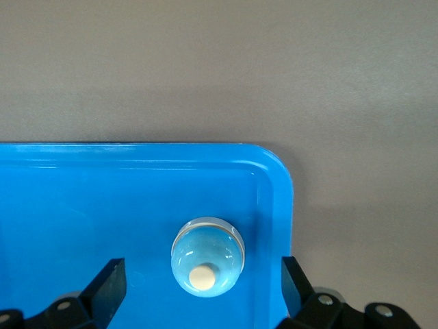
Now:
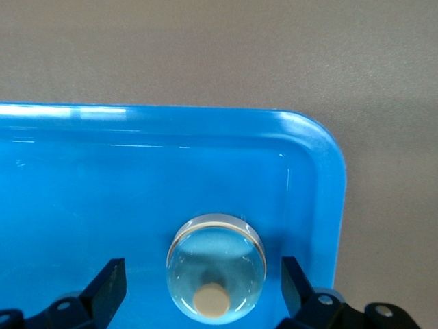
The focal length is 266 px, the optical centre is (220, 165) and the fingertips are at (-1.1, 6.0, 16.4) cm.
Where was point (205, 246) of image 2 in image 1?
[198, 240]
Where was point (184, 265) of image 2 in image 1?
[183, 254]
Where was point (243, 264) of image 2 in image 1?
[225, 252]
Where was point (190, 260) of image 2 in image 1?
[187, 251]
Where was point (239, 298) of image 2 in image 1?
[223, 276]
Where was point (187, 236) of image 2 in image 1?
[186, 233]
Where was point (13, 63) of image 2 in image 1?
[59, 112]
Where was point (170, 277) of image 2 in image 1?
[173, 263]
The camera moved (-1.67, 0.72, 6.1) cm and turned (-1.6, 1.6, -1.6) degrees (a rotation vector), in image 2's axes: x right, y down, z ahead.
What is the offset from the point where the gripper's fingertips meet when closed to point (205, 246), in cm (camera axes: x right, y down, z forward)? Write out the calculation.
Match in image 1: (198, 240)
Lens distortion: small, but the parallax is too slight for a reliable depth
Depth ≈ 14.7 cm
Right of the camera = (x - centre x) × depth / focal length = (205 - 220) × 14.7 / 266 = -0.8 cm
Down from the camera = (y - centre y) × depth / focal length = (246 - 165) × 14.7 / 266 = 4.5 cm
From the fingertips = (right, down, depth) - fingertips = (-0.8, 4.5, 14.7) - (-1.1, 6.0, 16.4) = (0.3, -1.5, -1.7) cm
Would closing now pinch that exact spot? maybe
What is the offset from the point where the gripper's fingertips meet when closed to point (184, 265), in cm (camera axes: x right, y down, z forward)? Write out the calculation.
Match in image 1: (183, 254)
Lens distortion: small
Corrected for the turn = (183, 254) rotated by (1.6, -1.6, 1.6) degrees = (173, 245)
Disparity in y = 245 - 265 = -20 px
Pixels from centre = 245 - 165 = 80 px
Depth = (focal length × move down - pixels from centre × move ahead) / disparity = (266 × 0.72 - 80 × 6.1) / (-20) = (191.52 - 488) / (-20) = -296.48 / (-20) = 14.8 cm
Right of the camera = (x - centre x) × depth / focal length = (184 - 220) × 14.8 / 266 = -2.0 cm
Down from the camera = (y - centre y) × depth / focal length = (265 - 165) × 14.8 / 266 = 5.6 cm
From the fingertips = (right, down, depth) - fingertips = (-2.0, 5.6, 14.8) - (-1.1, 6.0, 16.4) = (-0.9, -0.4, -1.6) cm
Would closing now pinch that exact spot? yes
